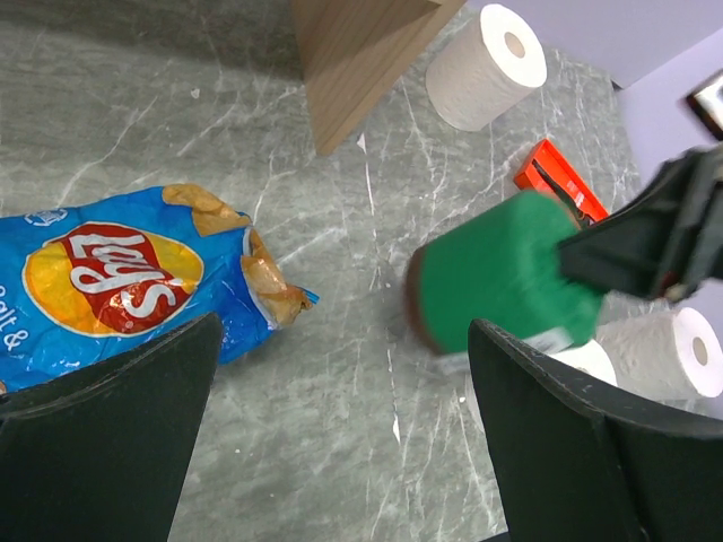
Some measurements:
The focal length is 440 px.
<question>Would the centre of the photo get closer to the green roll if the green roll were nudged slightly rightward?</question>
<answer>No</answer>
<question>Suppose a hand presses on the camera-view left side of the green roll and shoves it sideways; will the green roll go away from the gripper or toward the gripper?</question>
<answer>Away from the gripper</answer>
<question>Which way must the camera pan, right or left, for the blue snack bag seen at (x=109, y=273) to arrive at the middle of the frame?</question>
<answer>Left</answer>
